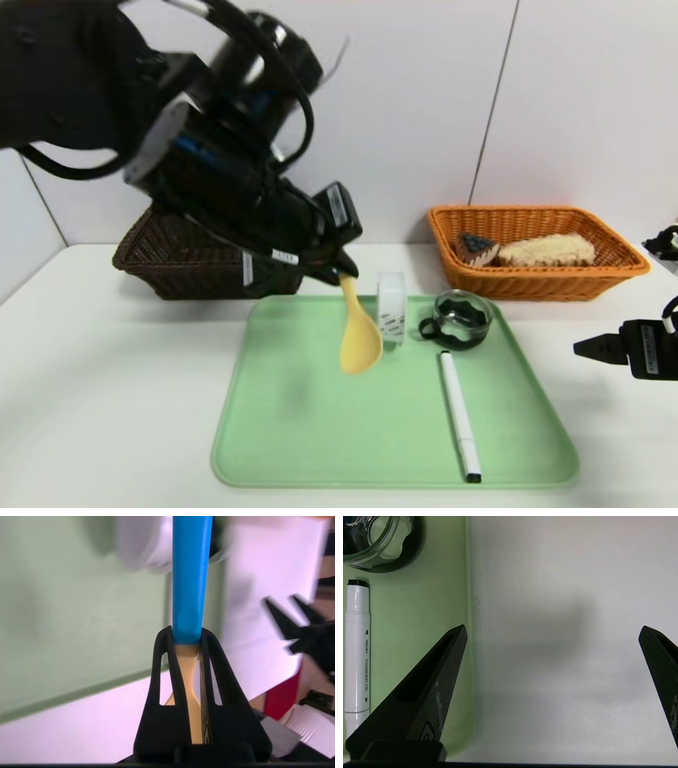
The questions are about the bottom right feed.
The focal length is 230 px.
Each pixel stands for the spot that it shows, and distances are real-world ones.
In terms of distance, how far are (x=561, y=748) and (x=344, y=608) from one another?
0.237 m

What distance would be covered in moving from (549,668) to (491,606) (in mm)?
76

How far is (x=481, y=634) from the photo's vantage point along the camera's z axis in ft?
0.689

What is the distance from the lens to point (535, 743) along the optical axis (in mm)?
204

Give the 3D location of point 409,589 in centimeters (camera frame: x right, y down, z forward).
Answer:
(-9.1, -4.7, 21.6)

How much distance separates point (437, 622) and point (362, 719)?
4.32 inches

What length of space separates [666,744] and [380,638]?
0.276m

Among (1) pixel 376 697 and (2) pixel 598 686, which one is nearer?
(2) pixel 598 686

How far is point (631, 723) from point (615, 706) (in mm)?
20

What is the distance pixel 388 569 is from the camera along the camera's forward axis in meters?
0.198

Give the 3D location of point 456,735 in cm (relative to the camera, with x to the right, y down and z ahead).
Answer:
(-4.9, 8.6, 21.4)

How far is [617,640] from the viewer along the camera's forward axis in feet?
0.633

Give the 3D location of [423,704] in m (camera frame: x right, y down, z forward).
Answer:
(-0.029, 0.021, 0.080)

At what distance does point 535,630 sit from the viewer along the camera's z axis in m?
0.203

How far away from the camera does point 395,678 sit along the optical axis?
21.9 centimetres

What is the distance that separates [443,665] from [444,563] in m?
0.144

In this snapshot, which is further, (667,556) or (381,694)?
(381,694)

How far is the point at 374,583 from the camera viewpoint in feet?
0.721

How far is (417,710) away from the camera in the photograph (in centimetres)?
7.7

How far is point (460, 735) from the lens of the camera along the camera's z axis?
213 millimetres

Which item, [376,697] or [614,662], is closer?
[614,662]
